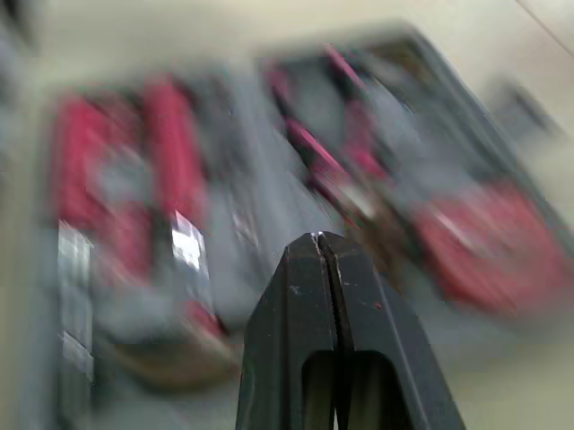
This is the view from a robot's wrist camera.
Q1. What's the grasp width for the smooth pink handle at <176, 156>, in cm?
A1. 2.5 cm

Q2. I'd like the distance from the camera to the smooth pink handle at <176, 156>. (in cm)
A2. 18.4 cm

